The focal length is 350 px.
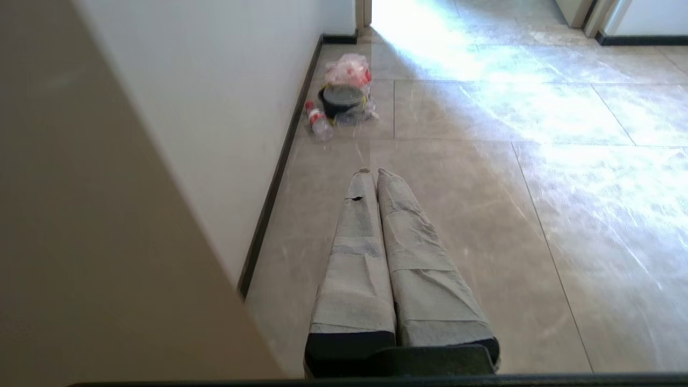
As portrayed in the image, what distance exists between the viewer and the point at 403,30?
73.09 inches

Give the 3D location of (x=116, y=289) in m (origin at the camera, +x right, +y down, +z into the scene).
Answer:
(-0.128, 0.050, 0.198)

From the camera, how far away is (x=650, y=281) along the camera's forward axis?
82.0cm

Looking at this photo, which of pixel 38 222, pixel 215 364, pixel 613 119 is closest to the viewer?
pixel 38 222

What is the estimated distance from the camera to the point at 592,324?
75.8cm

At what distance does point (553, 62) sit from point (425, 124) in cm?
78.4

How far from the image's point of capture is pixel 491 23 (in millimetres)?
1880

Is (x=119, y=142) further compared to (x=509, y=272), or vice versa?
(x=509, y=272)

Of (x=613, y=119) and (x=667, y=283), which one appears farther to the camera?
(x=613, y=119)

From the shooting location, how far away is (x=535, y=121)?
126.4cm

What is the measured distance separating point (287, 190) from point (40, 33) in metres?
0.918

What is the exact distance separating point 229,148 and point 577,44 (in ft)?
5.831

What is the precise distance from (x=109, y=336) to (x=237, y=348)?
230 millimetres

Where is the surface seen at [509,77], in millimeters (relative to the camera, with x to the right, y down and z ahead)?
(708, -526, 1488)

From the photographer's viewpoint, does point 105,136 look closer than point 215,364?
Yes

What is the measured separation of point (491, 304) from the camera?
799 millimetres

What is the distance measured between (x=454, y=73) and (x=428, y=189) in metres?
0.732

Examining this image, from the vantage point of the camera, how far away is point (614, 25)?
159.4 centimetres

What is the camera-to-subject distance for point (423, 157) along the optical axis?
1.154 m

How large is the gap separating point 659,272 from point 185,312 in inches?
41.25

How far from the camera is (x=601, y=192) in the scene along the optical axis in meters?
1.018

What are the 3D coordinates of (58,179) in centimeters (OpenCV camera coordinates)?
(-13.0, -1.0, 16.0)

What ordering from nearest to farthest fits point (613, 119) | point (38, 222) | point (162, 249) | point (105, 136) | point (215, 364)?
point (38, 222), point (105, 136), point (162, 249), point (215, 364), point (613, 119)
